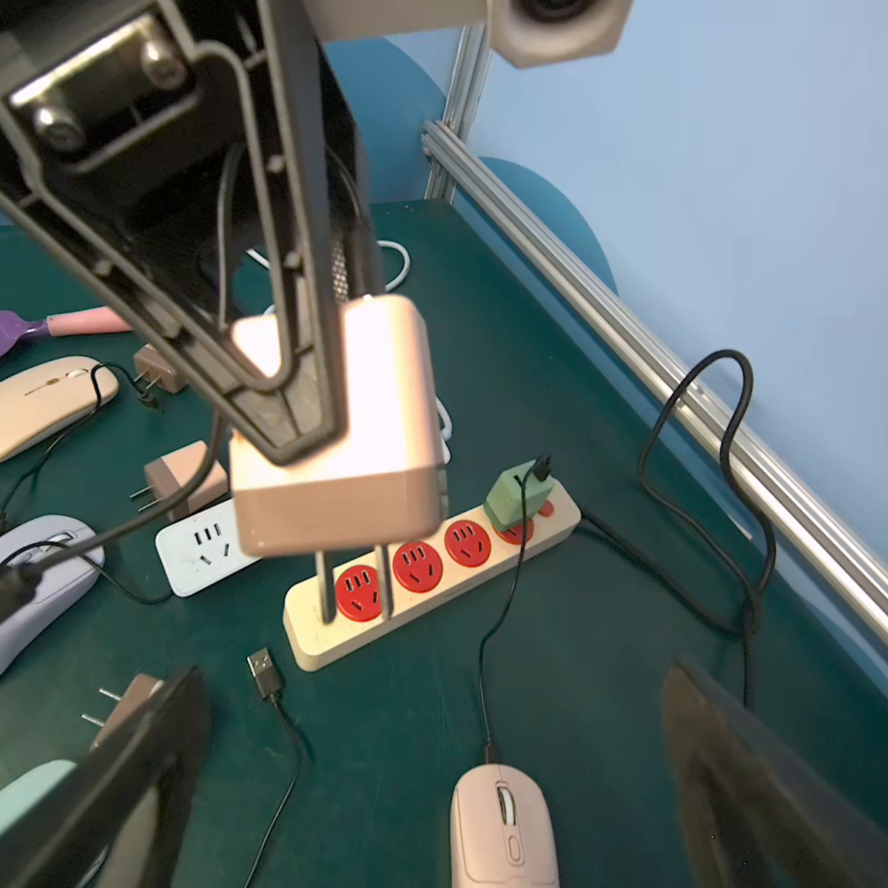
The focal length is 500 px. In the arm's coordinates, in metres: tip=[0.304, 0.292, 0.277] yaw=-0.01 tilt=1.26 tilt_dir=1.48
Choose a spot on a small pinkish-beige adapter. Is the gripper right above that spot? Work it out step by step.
Small pinkish-beige adapter: at (362, 494)
Spot straight below the gripper: (316, 866)
Gap right in the image ≈ -0.022 m, ignoring height (the point only appears right of the landing spot because of the viewpoint)
Gap up in the image ≈ 0.031 m
Image right, in the arm's axes = (cos(yaw), sin(yaw)) = (cos(-0.01), sin(-0.01)) = (1.000, -0.010)
Image up, in the arm's axes = (-sin(yaw), cos(yaw)) = (0.010, 1.000)
Move = gap right × image right + gap up × image up = -0.022 × (1.000, -0.010) + 0.031 × (0.010, 1.000) = (-0.022, 0.031) m
Goal = tip + move = (0.304, 0.292) + (-0.022, 0.031) = (0.282, 0.323) m
Length of the move = √((-0.022)² + 0.031²) = 0.038 m
Lined up (within 0.02 m)? 0.038 ≥ 0.02, so no
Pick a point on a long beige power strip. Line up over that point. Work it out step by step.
Long beige power strip: at (465, 550)
Spot straight below the gripper: (316, 866)
Gap right in the image ≈ 0.082 m
Gap up in the image ≈ 0.174 m
Image right, in the arm's axes = (cos(yaw), sin(yaw)) = (cos(-0.01), sin(-0.01)) = (1.000, -0.010)
Image up, in the arm's axes = (-sin(yaw), cos(yaw)) = (0.010, 1.000)
Move = gap right × image right + gap up × image up = 0.082 × (1.000, -0.010) + 0.174 × (0.010, 1.000) = (0.084, 0.173) m
Goal = tip + move = (0.304, 0.292) + (0.084, 0.173) = (0.388, 0.465) m
Length of the move = √(0.084² + 0.173²) = 0.192 m
Lined up to begin with (within 0.02 m)? 0.192 ≥ 0.02, so no
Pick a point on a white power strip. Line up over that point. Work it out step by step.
White power strip: at (199, 544)
Spot straight below the gripper: (316, 866)
Gap right in the image ≈ -0.109 m
Gap up in the image ≈ 0.153 m
Image right, in the arm's axes = (cos(yaw), sin(yaw)) = (cos(-0.01), sin(-0.01)) = (1.000, -0.010)
Image up, in the arm's axes = (-sin(yaw), cos(yaw)) = (0.010, 1.000)
Move = gap right × image right + gap up × image up = -0.109 × (1.000, -0.010) + 0.153 × (0.010, 1.000) = (-0.107, 0.154) m
Goal = tip + move = (0.304, 0.292) + (-0.107, 0.154) = (0.197, 0.446) m
Length of the move = √((-0.107)² + 0.154²) = 0.188 m
Lined up to begin with (within 0.02 m)? 0.188 ≥ 0.02, so no
